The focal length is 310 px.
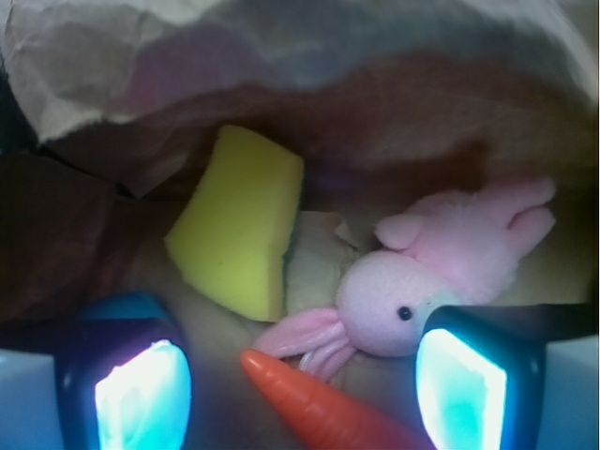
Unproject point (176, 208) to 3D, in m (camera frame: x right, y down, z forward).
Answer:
(-0.047, -0.009, 0.134)

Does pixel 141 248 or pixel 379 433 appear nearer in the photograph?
pixel 379 433

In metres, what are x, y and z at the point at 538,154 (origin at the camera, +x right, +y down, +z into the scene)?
(0.098, -0.029, 0.112)

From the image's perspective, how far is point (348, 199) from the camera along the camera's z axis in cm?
12.7

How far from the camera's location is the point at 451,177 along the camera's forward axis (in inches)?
4.75

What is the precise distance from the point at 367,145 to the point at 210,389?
0.372 ft

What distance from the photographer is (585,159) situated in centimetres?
10.9

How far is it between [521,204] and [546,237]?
0.134 ft

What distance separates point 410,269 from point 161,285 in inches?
3.84

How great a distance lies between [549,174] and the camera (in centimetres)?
11.6

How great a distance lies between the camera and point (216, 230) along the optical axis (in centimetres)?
9.7

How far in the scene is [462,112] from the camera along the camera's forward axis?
0.351 feet

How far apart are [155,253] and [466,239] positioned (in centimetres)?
12.0

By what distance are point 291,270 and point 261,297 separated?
0.094ft

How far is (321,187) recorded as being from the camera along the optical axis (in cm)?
12.9

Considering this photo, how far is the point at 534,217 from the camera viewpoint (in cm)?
9.8

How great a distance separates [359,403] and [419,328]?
0.105 ft

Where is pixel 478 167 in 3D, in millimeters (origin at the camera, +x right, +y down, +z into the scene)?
(76, -24, 118)

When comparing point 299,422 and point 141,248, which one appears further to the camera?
point 141,248

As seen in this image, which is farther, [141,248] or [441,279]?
[141,248]

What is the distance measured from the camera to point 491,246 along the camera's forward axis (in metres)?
0.098
